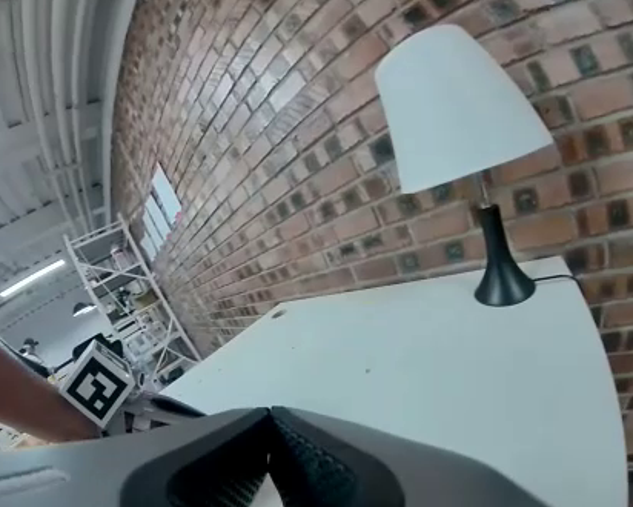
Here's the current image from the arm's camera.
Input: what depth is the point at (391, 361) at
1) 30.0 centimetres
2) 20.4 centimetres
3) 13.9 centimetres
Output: 1) 30.0 centimetres
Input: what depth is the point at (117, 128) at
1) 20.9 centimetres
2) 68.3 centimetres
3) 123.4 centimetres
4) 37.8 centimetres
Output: 3) 123.4 centimetres
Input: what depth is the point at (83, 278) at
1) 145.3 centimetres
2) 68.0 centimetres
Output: 1) 145.3 centimetres
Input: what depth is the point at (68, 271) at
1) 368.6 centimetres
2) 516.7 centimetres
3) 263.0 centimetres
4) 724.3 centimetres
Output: 3) 263.0 centimetres
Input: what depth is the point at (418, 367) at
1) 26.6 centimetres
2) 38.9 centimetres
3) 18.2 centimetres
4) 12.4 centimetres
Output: 1) 26.6 centimetres
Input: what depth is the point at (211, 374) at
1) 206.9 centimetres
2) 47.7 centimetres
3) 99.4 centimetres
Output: 2) 47.7 centimetres
